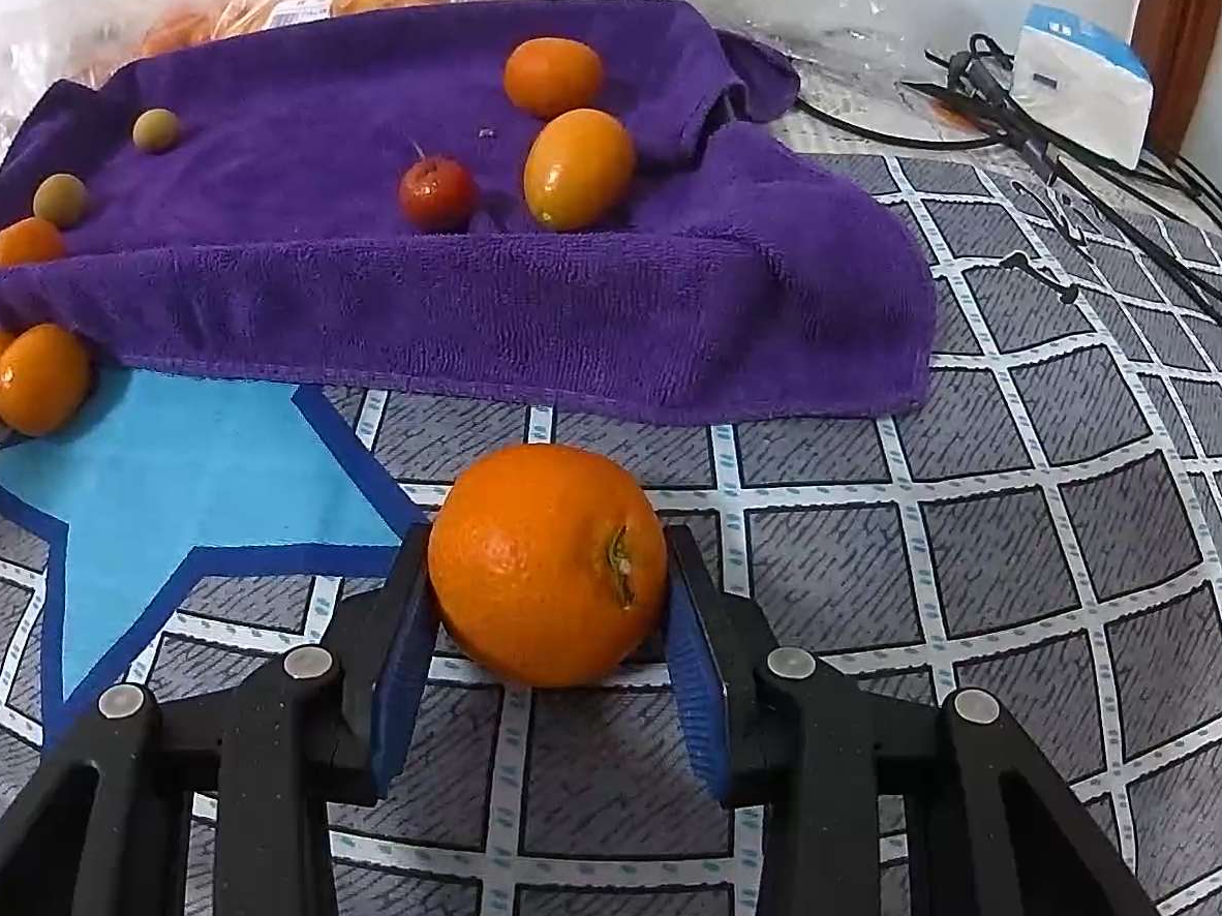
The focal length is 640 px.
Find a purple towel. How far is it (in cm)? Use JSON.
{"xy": [745, 285], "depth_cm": 13.0}
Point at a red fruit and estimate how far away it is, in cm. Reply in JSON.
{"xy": [435, 191], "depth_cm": 18.2}
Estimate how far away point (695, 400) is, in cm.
14.3
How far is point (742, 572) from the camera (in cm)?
12.1
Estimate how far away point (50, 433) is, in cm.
15.5
